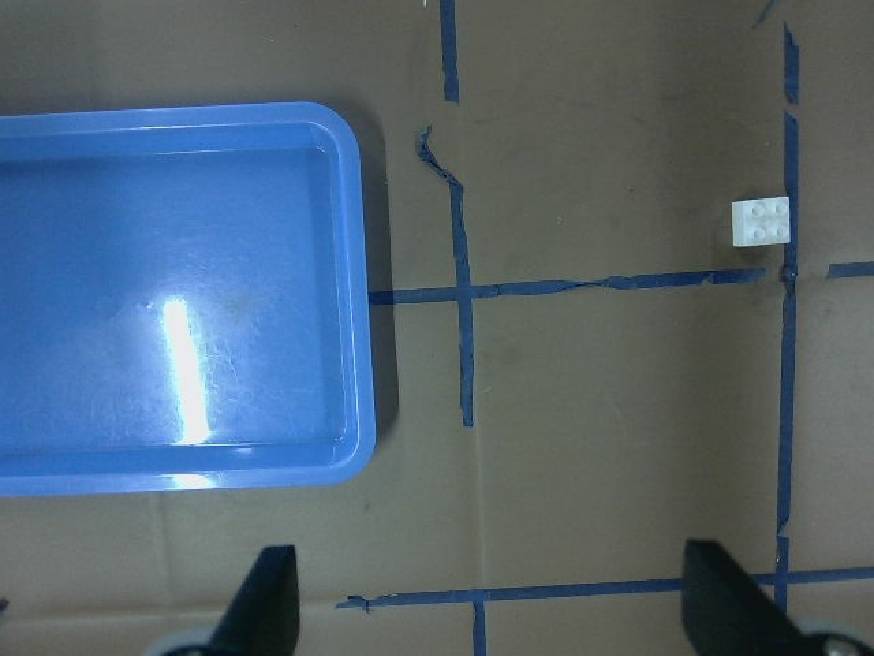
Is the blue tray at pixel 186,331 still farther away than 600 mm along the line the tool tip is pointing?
no
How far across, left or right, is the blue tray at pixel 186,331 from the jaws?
201 mm to the left
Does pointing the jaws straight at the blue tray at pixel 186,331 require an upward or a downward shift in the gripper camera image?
up
